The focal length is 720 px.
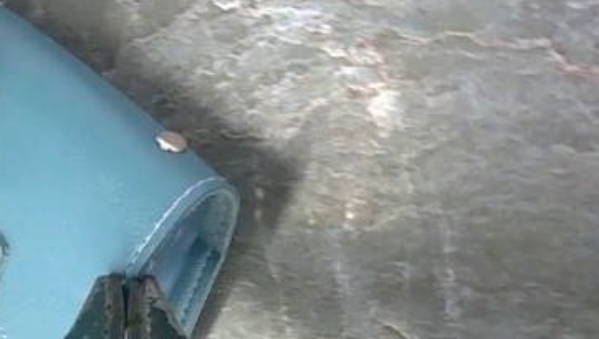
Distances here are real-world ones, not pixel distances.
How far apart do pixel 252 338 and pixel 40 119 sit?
0.069 meters

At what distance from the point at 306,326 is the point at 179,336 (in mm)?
55

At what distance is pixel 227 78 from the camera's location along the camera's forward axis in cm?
15.9

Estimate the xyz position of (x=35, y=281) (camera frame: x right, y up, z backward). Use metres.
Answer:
(-0.061, -0.026, -0.158)

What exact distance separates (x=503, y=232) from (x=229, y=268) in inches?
2.30

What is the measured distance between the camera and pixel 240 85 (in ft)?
0.519

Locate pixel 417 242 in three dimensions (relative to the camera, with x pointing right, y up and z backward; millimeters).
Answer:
(22, -14, -144)

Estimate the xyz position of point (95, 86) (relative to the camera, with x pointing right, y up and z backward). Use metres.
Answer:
(-0.046, 0.019, -0.158)

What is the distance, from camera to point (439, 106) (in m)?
0.141

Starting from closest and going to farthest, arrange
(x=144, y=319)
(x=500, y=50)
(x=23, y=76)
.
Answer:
1. (x=144, y=319)
2. (x=500, y=50)
3. (x=23, y=76)

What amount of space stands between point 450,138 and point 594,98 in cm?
2.3

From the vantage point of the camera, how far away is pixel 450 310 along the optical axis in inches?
5.60

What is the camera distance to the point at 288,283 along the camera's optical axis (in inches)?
6.17

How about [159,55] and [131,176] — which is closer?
[131,176]

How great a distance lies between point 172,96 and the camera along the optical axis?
166 mm

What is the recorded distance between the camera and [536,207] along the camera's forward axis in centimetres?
13.5

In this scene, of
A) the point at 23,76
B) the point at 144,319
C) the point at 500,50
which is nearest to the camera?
the point at 144,319

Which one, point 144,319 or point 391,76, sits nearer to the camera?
point 144,319

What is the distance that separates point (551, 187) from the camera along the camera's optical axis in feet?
0.439

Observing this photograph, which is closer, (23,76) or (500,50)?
(500,50)

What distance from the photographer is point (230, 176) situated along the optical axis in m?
0.161

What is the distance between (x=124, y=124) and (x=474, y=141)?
0.069 metres

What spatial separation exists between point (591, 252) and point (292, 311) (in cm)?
5.8
